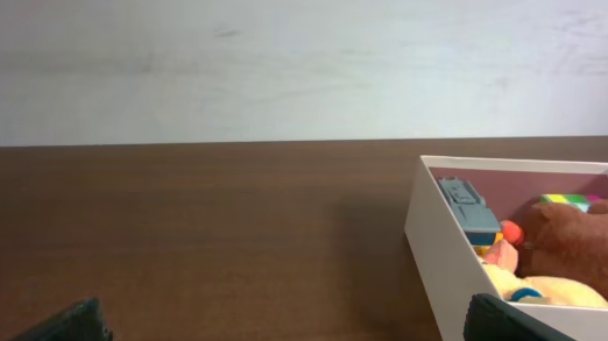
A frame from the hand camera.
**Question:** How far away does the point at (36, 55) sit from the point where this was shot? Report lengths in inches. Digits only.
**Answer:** 20.8

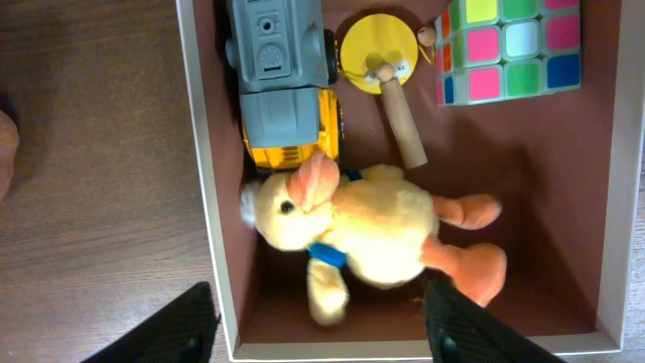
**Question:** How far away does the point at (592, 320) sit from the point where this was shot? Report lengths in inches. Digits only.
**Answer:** 6.6

